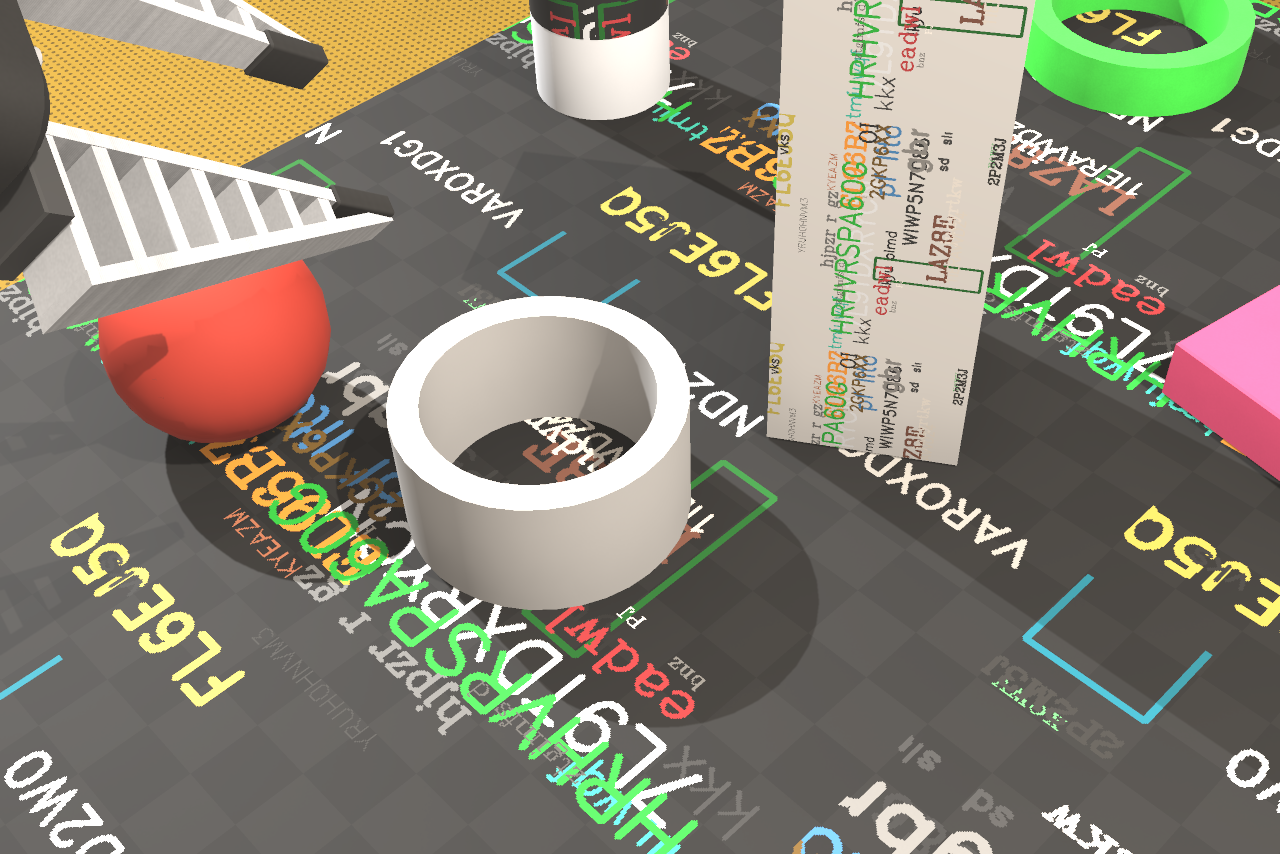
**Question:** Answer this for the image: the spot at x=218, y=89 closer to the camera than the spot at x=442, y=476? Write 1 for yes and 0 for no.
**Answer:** 0

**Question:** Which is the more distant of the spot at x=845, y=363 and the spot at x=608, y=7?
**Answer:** The spot at x=608, y=7.

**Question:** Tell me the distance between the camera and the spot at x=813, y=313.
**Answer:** Roughly 498 millimeters.

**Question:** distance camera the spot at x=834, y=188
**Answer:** Roughly 461 millimeters.

